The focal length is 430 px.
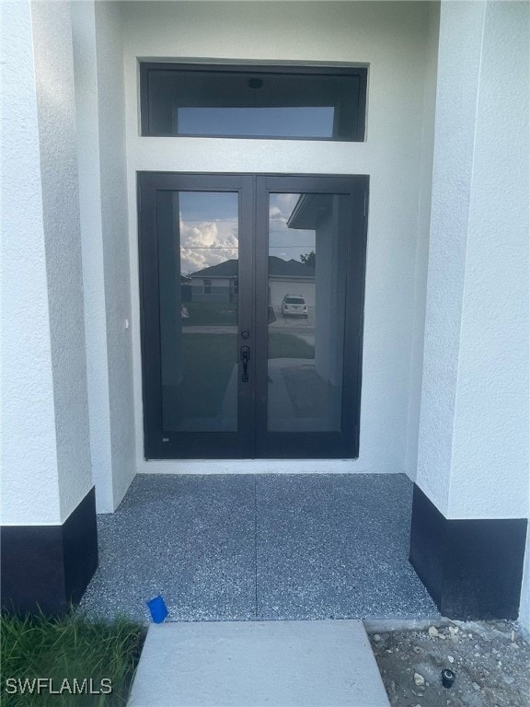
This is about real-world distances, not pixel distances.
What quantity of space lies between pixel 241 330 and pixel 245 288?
355mm

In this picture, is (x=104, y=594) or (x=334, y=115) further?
(x=334, y=115)

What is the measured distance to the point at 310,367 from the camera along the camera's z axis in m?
3.79

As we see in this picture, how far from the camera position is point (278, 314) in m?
3.72

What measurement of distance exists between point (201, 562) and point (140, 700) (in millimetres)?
886

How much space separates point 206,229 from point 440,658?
324 centimetres

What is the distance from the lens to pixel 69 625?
206 cm

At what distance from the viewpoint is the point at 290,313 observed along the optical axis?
12.2ft

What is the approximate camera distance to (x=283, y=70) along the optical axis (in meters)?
3.50

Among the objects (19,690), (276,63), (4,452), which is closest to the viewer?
(19,690)

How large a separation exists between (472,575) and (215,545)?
1516 millimetres

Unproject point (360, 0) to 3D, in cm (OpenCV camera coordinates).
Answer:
(72, -269, 327)

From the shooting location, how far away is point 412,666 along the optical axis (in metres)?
2.02

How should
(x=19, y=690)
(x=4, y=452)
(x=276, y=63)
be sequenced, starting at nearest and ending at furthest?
(x=19, y=690) → (x=4, y=452) → (x=276, y=63)

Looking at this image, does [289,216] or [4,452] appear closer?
[4,452]

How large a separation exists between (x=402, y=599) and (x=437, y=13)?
408 centimetres

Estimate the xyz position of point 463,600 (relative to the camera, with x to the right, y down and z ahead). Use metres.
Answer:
(1.05, 1.30, 2.27)

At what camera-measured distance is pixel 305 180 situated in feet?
11.7

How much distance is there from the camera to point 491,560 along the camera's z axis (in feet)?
7.36

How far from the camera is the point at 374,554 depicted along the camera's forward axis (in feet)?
8.97

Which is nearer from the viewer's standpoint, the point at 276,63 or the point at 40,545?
the point at 40,545

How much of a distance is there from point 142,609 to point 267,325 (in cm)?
226

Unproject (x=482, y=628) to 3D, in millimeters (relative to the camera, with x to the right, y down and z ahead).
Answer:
(1131, 1428, 2234)
